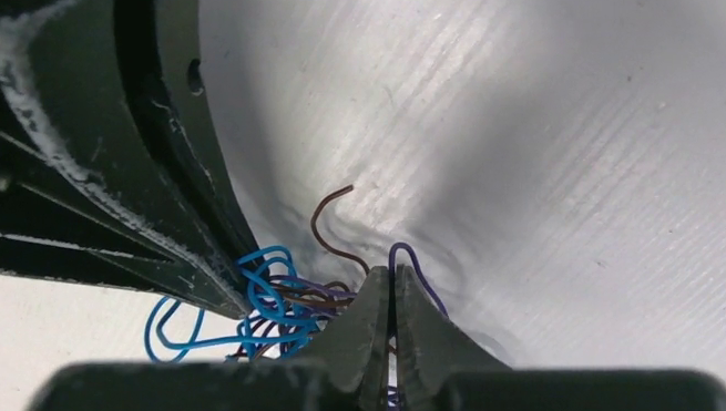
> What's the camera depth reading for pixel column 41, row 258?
I'd say 13.4 centimetres.
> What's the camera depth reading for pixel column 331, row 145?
I'd say 16.4 centimetres.
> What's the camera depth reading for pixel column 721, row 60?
I'd say 12.4 centimetres.
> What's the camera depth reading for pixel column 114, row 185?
I'd say 11.1 centimetres.
